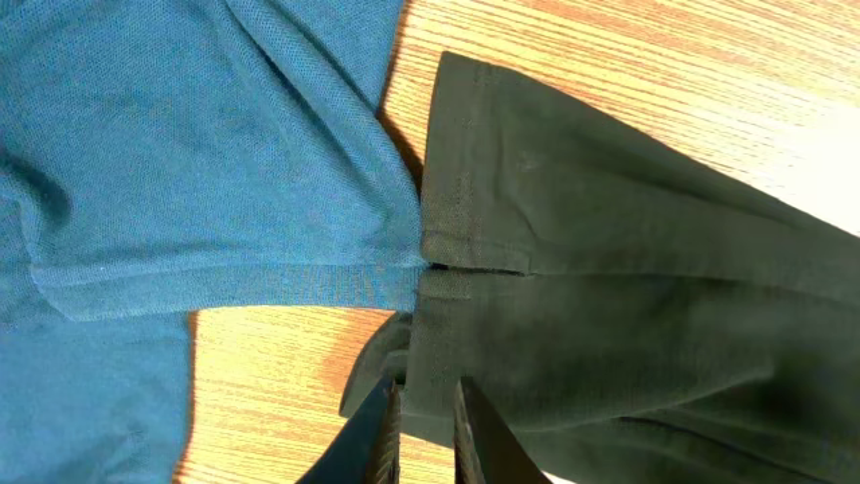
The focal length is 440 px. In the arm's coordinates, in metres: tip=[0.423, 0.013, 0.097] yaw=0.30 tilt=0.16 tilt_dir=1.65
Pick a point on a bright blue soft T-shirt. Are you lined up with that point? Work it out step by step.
Bright blue soft T-shirt: pixel (207, 188)
Where the gripper would land: (421, 266)
Offset right in the picture: about -0.086 m
Offset up in the picture: about 0.029 m
Picture right, in the arm's axes = (cos(yaw), sin(yaw)) = (cos(0.30), sin(0.30)) = (0.955, 0.296)
Picture up, in the arm's axes = (-sin(yaw), cos(yaw)) = (-0.296, 0.955)
Move = offset right * picture right + offset up * picture up = -0.086 * (0.955, 0.296) + 0.029 * (-0.296, 0.955) = (-0.091, 0.002) m
Goal = tip + move = (0.423, 0.013) + (-0.091, 0.002) = (0.332, 0.015) m
Length of the move = sqrt((-0.091)^2 + 0.002^2) = 0.091 m
Lined up (within 0.02 m)? 0.091 >= 0.02, so no
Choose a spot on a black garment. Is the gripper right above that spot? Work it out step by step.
Black garment: pixel (640, 295)
Where the gripper would land: (421, 266)
Offset right in the picture: about 0.097 m
Offset up in the picture: about -0.017 m
Picture right, in the arm's axes = (cos(yaw), sin(yaw)) = (cos(0.30), sin(0.30)) = (0.955, 0.296)
Picture up, in the arm's axes = (-sin(yaw), cos(yaw)) = (-0.296, 0.955)
Move = offset right * picture right + offset up * picture up = 0.097 * (0.955, 0.296) + (-0.017) * (-0.296, 0.955) = (0.098, 0.012) m
Goal = tip + move = (0.423, 0.013) + (0.098, 0.012) = (0.521, 0.025) m
Length of the move = sqrt(0.098^2 + 0.012^2) = 0.099 m
Lined up (within 0.02 m)? 0.099 >= 0.02, so no
